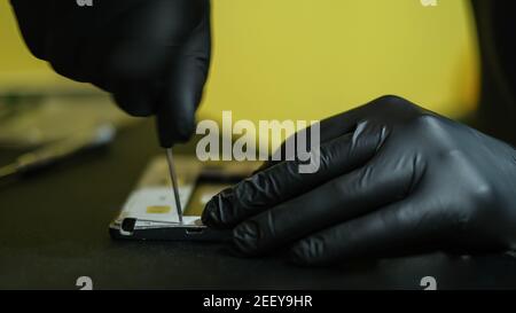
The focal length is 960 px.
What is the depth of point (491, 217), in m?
0.46
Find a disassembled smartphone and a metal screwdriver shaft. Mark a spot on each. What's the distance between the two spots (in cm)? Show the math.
Disassembled smartphone: at (192, 195), depth ~ 53.5 cm
Metal screwdriver shaft: at (174, 182), depth ~ 49.5 cm
Difference in the image plane ~ 1.0 cm
Depth difference = 53.5 - 49.5 = 4.0 cm
Total distance = sqrt(difference in the image plane**2 + depth difference**2) = sqrt(1.0**2 + 4.0**2) = 4.1 cm
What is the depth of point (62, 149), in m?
0.64
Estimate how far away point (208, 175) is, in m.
0.56
